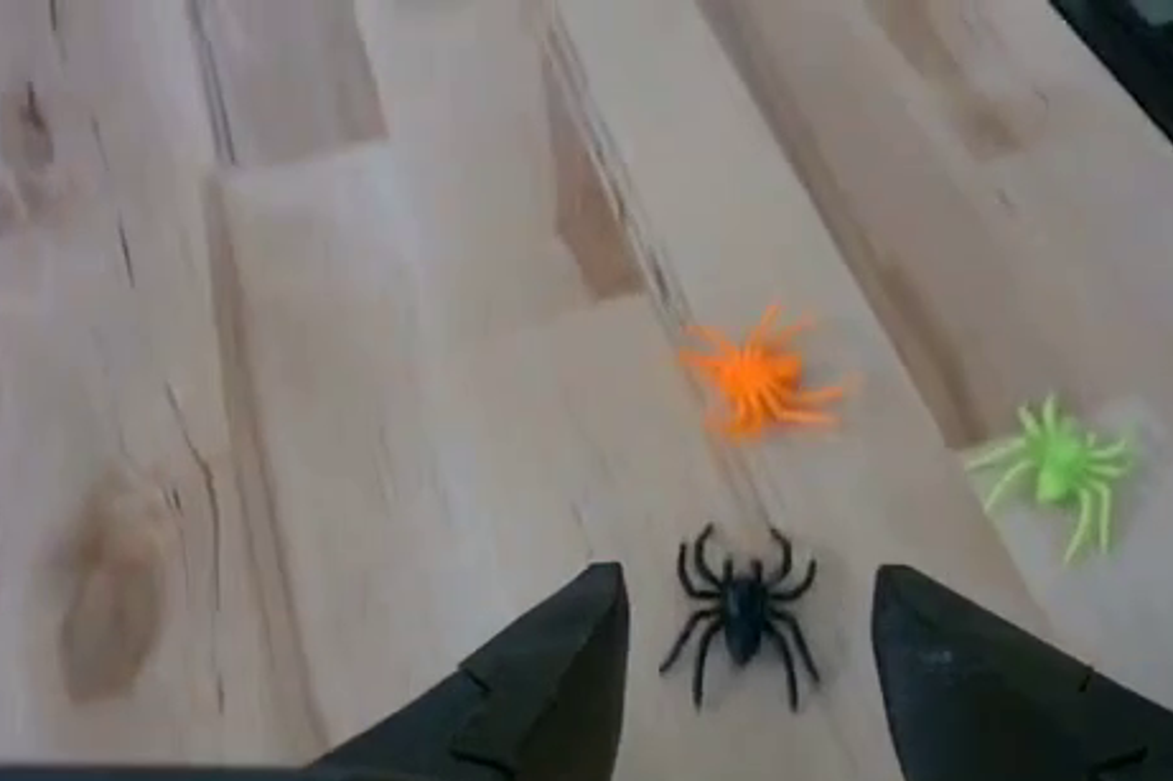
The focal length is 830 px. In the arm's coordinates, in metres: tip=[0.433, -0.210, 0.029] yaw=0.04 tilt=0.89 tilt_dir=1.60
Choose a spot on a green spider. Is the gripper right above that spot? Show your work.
Green spider: pixel (1054, 464)
Spot straight below the gripper: (741, 685)
Error right in the image ≈ 0.063 m
Error up in the image ≈ 0.044 m
Image right, in the arm's axes = (cos(yaw), sin(yaw)) = (cos(0.04), sin(0.04)) = (0.999, 0.040)
Image up, in the arm's axes = (-sin(yaw), cos(yaw)) = (-0.040, 0.999)
Move = error right × image right + error up × image up = 0.063 × (0.999, 0.040) + 0.044 × (-0.040, 0.999) = (0.061, 0.046) m
Target = tip + move = (0.433, -0.210) + (0.061, 0.046) = (0.494, -0.164) m
Distance to move = √(0.061² + 0.046²) = 0.076 m
Lined up (within 0.02 m)? 0.076 ≥ 0.02, so no
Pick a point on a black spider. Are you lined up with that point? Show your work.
Black spider: pixel (739, 616)
Spot straight below the gripper: (741, 685)
Error right in the image ≈ -0.001 m
Error up in the image ≈ 0.011 m
Image right, in the arm's axes = (cos(yaw), sin(yaw)) = (cos(0.04), sin(0.04)) = (0.999, 0.040)
Image up, in the arm's axes = (-sin(yaw), cos(yaw)) = (-0.040, 0.999)
Move = error right × image right + error up × image up = -0.001 × (0.999, 0.040) + 0.011 × (-0.040, 0.999) = (-0.001, 0.011) m
Target = tip + move = (0.433, -0.210) + (-0.001, 0.011) = (0.432, -0.199) m
Distance to move = √((-0.001)² + 0.011²) = 0.011 m
Lined up (within 0.02 m)? 0.011 < 0.02, so yes
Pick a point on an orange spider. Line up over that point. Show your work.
Orange spider: pixel (756, 382)
Spot straight below the gripper: (741, 685)
Error right in the image ≈ 0.004 m
Error up in the image ≈ 0.060 m
Image right, in the arm's axes = (cos(yaw), sin(yaw)) = (cos(0.04), sin(0.04)) = (0.999, 0.040)
Image up, in the arm's axes = (-sin(yaw), cos(yaw)) = (-0.040, 0.999)
Move = error right × image right + error up × image up = 0.004 × (0.999, 0.040) + 0.060 × (-0.040, 0.999) = (0.002, 0.060) m
Target = tip + move = (0.433, -0.210) + (0.002, 0.060) = (0.435, -0.150) m
Distance to move = √(0.002² + 0.060²) = 0.060 m
Lined up before the move (within 0.02 m)? 0.060 ≥ 0.02, so no
